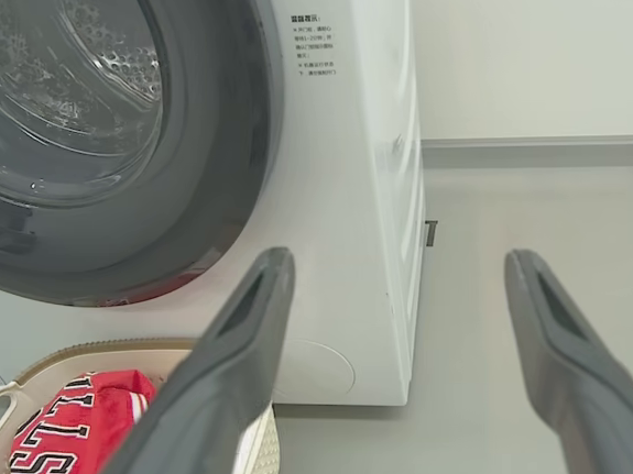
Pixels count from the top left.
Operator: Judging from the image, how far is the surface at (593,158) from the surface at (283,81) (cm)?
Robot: 88.0 cm
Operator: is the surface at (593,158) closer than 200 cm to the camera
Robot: Yes
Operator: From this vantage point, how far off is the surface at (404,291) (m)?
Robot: 0.595 m
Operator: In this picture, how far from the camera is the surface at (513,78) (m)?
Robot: 0.960 m
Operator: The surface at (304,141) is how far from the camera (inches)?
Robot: 17.1 in
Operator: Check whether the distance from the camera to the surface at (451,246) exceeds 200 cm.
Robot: No
